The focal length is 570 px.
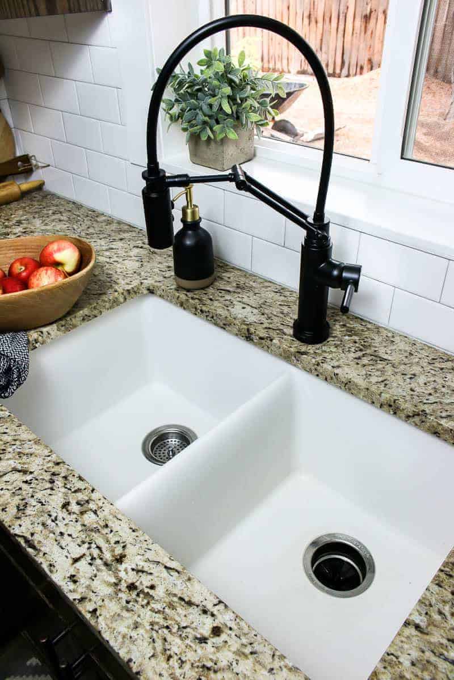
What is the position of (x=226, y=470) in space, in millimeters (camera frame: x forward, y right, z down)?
(973, 0, 223)

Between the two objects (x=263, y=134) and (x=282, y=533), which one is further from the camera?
(x=263, y=134)

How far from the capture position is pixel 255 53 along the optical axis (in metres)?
1.28

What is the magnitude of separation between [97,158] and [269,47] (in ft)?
1.83

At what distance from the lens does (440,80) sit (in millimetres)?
1020

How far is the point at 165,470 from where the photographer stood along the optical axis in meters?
0.87

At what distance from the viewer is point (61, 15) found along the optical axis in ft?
4.52

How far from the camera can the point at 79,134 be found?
1.57 metres

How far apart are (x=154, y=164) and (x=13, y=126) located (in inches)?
42.5

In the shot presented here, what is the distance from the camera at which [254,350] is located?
3.75 ft

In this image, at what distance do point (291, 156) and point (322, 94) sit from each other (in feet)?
1.42

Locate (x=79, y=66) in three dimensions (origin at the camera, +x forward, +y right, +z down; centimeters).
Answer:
(145, -38, -70)

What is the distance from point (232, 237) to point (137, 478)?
1.87 ft

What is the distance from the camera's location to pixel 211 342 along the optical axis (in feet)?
4.01

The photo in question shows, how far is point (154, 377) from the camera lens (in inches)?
53.7

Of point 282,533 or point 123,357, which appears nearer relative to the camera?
point 282,533

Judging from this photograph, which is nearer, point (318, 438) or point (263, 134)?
point (318, 438)

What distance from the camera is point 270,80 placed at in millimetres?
1220

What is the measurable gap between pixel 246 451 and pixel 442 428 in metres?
0.33

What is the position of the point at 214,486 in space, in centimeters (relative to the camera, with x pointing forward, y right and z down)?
(96, -2, 25)

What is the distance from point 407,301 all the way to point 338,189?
0.98ft
